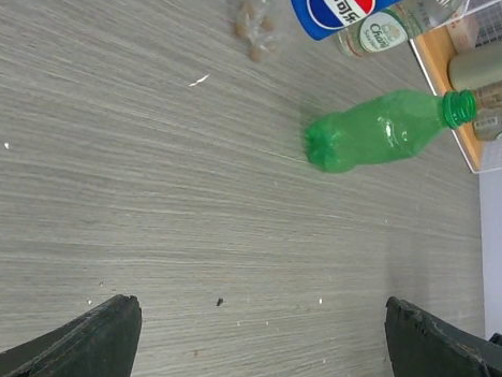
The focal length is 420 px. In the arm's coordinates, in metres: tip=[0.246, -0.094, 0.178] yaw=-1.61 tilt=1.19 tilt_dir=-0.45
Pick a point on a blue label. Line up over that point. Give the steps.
Blue label: at (324, 13)
Where the gripper would land: (78, 307)
Offset right in the image ≈ 0.132 m
Offset up in the image ≈ 0.223 m
Image right, in the arm's axes = (cos(yaw), sin(yaw)) = (cos(-1.61), sin(-1.61)) = (-0.039, -0.999)
Image up, in the arm's axes = (-sin(yaw), cos(yaw)) = (0.999, -0.039)
Move = offset right * image right + offset up * image up = 0.132 * (-0.039, -0.999) + 0.223 * (0.999, -0.039) = (0.218, -0.141) m
Target = tip + move = (0.246, -0.094) + (0.218, -0.141) = (0.464, -0.235) m
Length of the move = sqrt(0.218^2 + (-0.141)^2) = 0.260 m
Lined up already (within 0.02 m)? 0.260 >= 0.02, so no
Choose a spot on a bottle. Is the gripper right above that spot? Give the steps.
Bottle: at (390, 127)
Where the gripper would land: (78, 307)
Offset right in the image ≈ 0.217 m
Offset up in the image ≈ 0.157 m
Image right, in the arm's axes = (cos(yaw), sin(yaw)) = (cos(-1.61), sin(-1.61)) = (-0.039, -0.999)
Image up, in the arm's axes = (-sin(yaw), cos(yaw)) = (0.999, -0.039)
Move = offset right * image right + offset up * image up = 0.217 * (-0.039, -0.999) + 0.157 * (0.999, -0.039) = (0.148, -0.223) m
Target = tip + move = (0.246, -0.094) + (0.148, -0.223) = (0.394, -0.317) m
Length of the move = sqrt(0.148^2 + (-0.223)^2) = 0.268 m
Lined up (within 0.02 m)? 0.268 >= 0.02, so no
